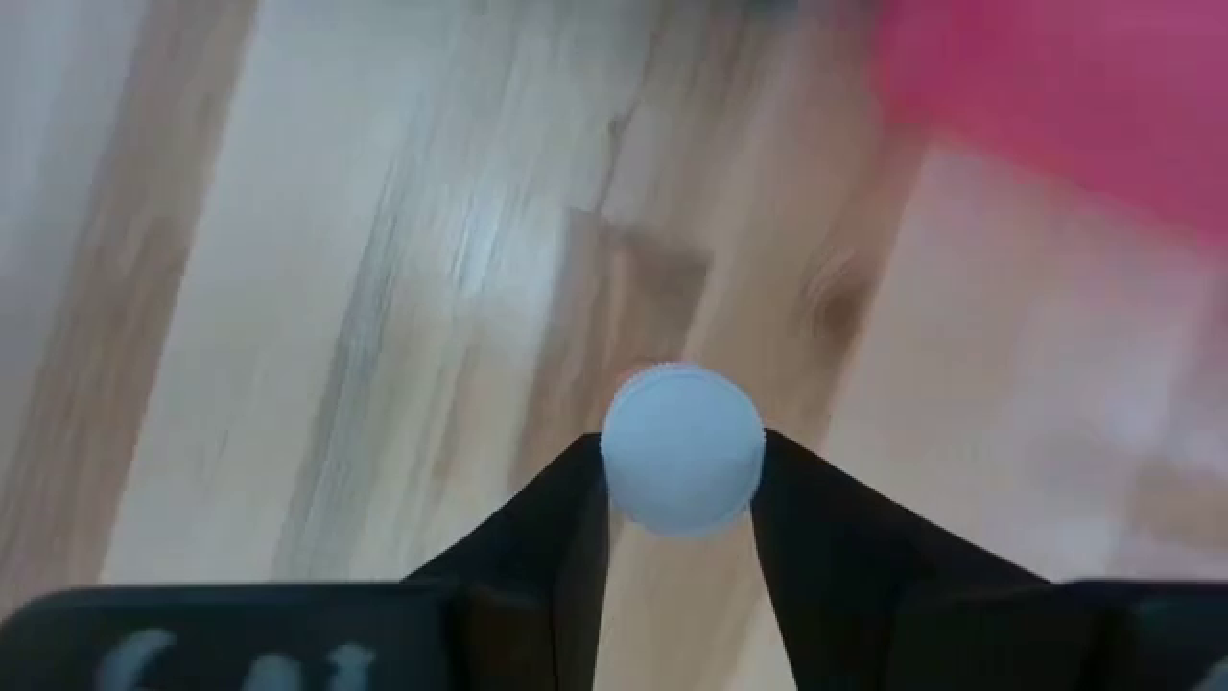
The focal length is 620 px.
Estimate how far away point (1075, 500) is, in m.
0.169
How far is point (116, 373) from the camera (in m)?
0.162
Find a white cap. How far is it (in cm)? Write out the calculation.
Pixel: (684, 425)
Opposite edges: (670, 533), (692, 366)
Apparent span = sqrt((692 - 670)^2 + (533 - 366)^2) = 168 px
True span ≈ 2.5 cm
Distance from the camera = focal length * true span / apparent span = 620 * 2.5 / 168 = 9.2 cm
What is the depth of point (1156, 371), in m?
0.166
